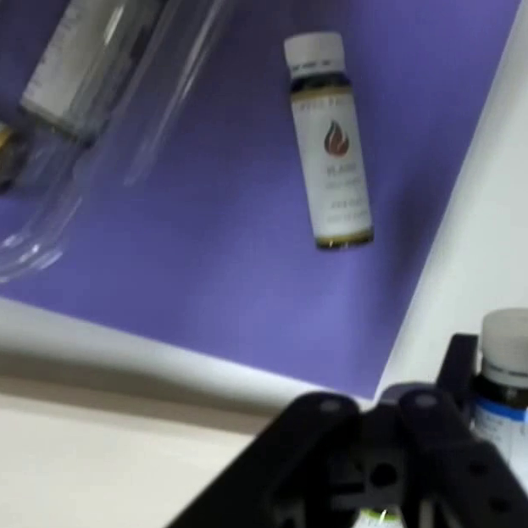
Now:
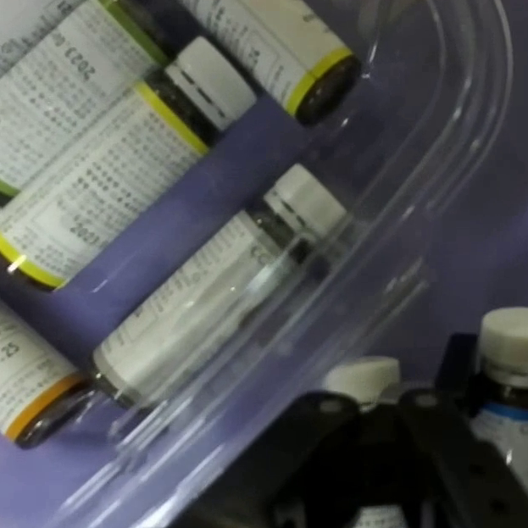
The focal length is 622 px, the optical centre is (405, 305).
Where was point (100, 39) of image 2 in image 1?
out of view
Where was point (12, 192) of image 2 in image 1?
out of view
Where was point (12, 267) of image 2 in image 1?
out of view
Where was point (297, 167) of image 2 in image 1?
out of view
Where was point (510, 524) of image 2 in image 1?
on the gripper
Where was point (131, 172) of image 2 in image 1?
out of view
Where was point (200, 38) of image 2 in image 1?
out of view
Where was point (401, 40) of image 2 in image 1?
out of view
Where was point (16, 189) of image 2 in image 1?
out of view
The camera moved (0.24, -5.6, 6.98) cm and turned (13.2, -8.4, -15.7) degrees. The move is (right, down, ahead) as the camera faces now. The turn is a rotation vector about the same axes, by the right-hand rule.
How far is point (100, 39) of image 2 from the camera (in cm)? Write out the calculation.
In image 1: out of view, so can't triangulate
Depth ~ 15.0 cm
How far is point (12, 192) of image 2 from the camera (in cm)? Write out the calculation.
In image 1: out of view, so can't triangulate
Depth ~ 15.5 cm
